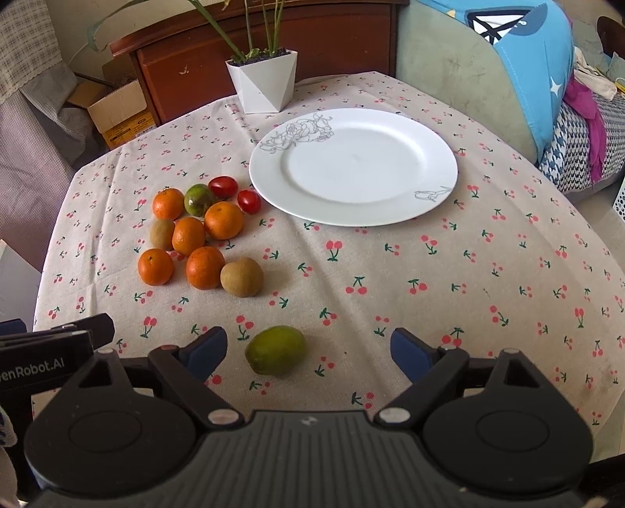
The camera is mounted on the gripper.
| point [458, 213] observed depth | 23 centimeters |
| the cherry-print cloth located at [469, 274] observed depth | 20 centimeters |
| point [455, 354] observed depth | 8 centimeters |
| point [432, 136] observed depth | 28 centimeters |
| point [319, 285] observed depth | 20 centimeters |
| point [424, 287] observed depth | 19 centimeters |
